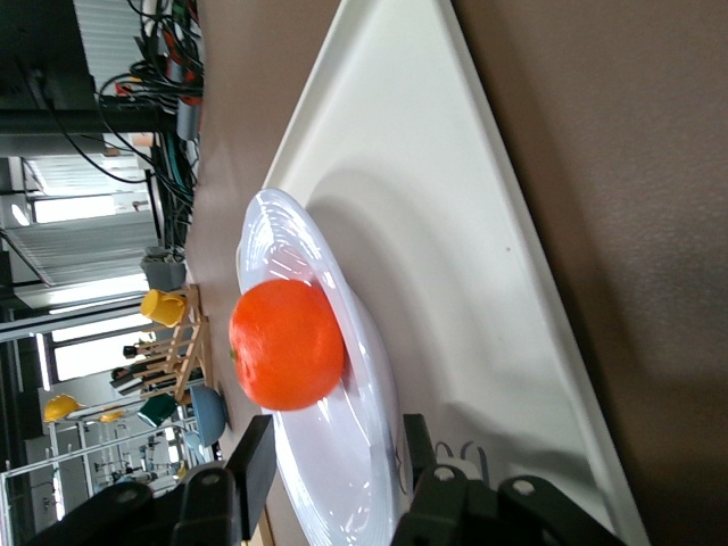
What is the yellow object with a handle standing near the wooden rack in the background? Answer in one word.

Mug

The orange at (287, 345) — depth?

229 millimetres

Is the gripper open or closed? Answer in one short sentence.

The gripper is open, with a gap between its two black fingers.

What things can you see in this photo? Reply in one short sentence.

An orange on a white plate, a white tray, a brown table, a yellow mug, a wooden rack, a blue bowl, tangled cables and the gripper's black fingers are in view.

